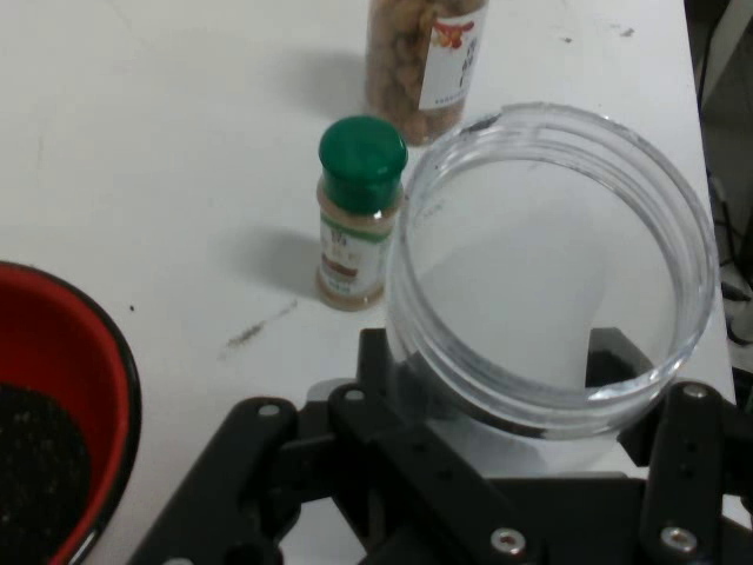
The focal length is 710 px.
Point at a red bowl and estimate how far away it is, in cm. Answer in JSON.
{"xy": [64, 350], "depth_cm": 29.5}
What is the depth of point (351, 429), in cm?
13.1
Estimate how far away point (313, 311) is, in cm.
35.4
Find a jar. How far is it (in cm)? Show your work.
Position in the image: (421, 52)
Edge pixels: (367, 68), (471, 73)
Span in pixels = √((471 - 367)² + (73 - 68)²) = 104 px
Actual span ≈ 5.8 cm
Distance = focal length × actual span / span in pixels = 710 × 5.8 / 104 = 39.6 cm
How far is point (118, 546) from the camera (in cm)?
28.6
